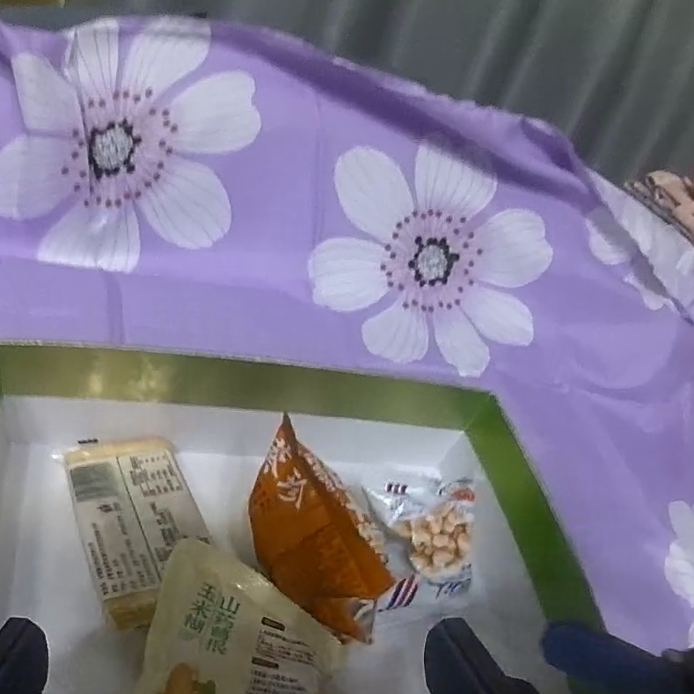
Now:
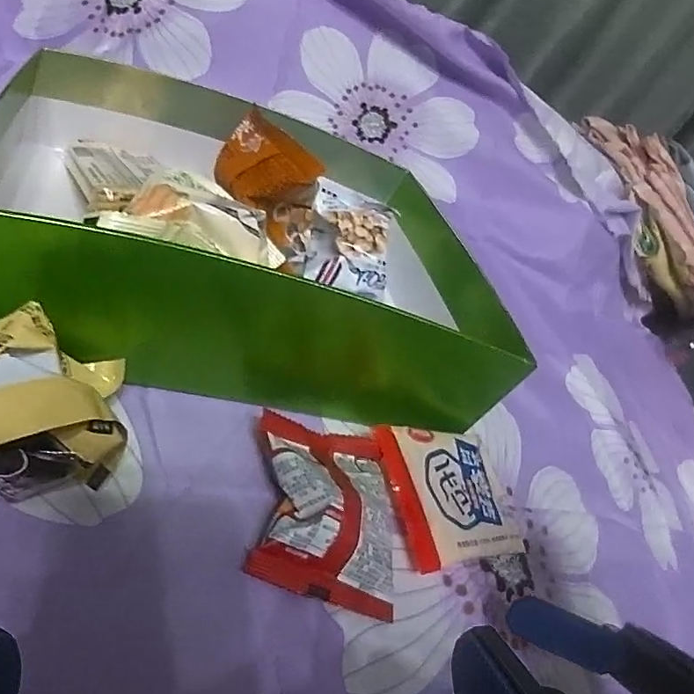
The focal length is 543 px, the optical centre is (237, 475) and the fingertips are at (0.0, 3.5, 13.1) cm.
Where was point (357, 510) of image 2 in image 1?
out of view
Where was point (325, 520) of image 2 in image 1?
out of view
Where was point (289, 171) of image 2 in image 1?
[343, 561]
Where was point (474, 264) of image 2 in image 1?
[565, 543]
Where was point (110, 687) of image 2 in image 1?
out of view
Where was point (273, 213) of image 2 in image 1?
[328, 599]
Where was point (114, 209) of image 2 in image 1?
[134, 627]
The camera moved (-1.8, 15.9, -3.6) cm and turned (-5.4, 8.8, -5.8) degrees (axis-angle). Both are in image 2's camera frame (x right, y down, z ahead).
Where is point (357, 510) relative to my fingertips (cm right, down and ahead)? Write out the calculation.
Match in image 1: out of view, so can't triangulate
Depth ≈ 20.2 cm
Right of the camera = (x - centre x) × depth / focal length = (357 - 237) × 20.2 / 543 = 4.5 cm
Down from the camera = (y - centre y) × depth / focal length = (510 - 475) × 20.2 / 543 = 1.3 cm
From the fingertips = (right, down, depth) - fingertips = (4.5, 1.3, 20.2) - (0.0, 3.5, 13.1) = (4.5, -2.2, 7.1) cm
Would closing now pinch that exact spot? no
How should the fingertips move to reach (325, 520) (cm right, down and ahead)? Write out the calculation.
Match in image 1: out of view, so can't triangulate
Depth ≈ 19.2 cm
Right of the camera = (x - centre x) × depth / focal length = (325 - 237) × 19.2 / 543 = 3.1 cm
Down from the camera = (y - centre y) × depth / focal length = (520 - 475) × 19.2 / 543 = 1.6 cm
From the fingertips = (right, down, depth) - fingertips = (3.1, 1.6, 19.2) - (0.0, 3.5, 13.1) = (3.1, -1.9, 6.1) cm
Would closing now pinch that exact spot? no
